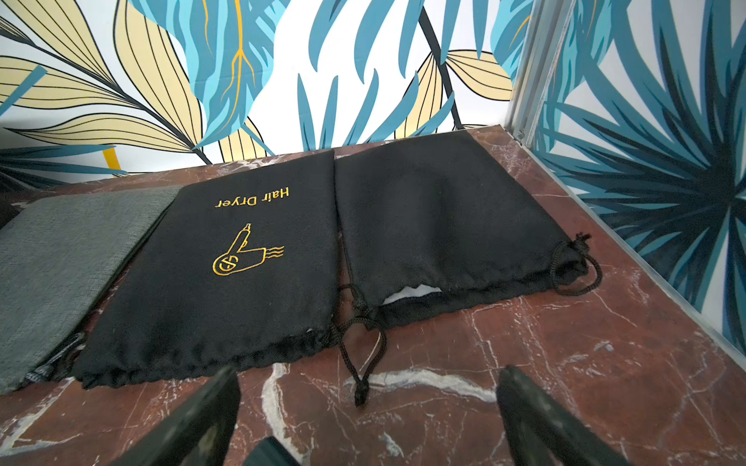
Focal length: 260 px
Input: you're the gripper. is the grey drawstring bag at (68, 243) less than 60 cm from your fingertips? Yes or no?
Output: Yes
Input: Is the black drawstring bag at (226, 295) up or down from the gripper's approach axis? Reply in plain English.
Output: For pointing at the black drawstring bag at (226, 295), the required vertical shift in the tool frame is down.
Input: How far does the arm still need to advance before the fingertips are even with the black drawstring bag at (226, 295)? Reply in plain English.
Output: Depth-wise, along the approach, the black drawstring bag at (226, 295) lies in front of the fingers by 0.120 m.
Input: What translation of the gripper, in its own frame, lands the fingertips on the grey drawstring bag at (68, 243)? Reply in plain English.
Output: Measured from the fingertips in gripper coordinates, the grey drawstring bag at (68, 243) lies 0.361 m left, 0.067 m down and 0.208 m forward.
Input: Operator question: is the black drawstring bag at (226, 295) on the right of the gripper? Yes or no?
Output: No
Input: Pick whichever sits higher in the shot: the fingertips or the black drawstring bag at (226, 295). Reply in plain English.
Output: In the shot, the black drawstring bag at (226, 295) appears higher than the fingertips.
